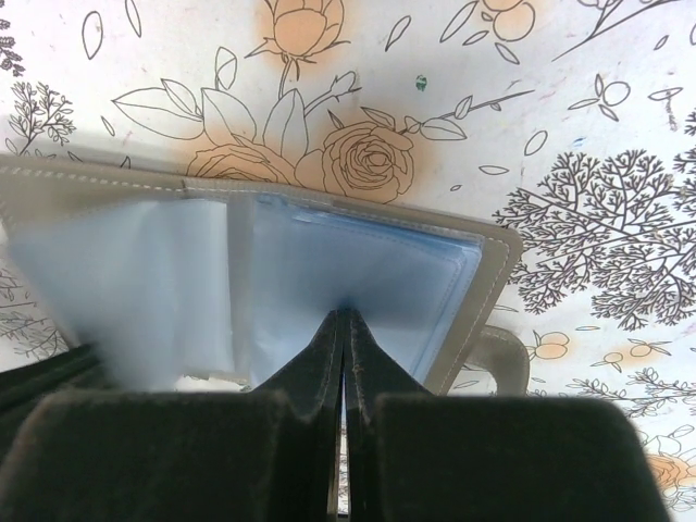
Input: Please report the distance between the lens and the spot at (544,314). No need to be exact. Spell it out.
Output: Fifteen centimetres.
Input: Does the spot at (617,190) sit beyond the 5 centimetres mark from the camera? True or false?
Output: True.
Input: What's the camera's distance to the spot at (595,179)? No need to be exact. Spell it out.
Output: Eleven centimetres.
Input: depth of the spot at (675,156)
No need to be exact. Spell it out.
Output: Eleven centimetres.
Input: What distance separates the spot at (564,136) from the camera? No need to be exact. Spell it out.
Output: Eleven centimetres.
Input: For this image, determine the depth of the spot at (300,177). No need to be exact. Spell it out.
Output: Thirteen centimetres.
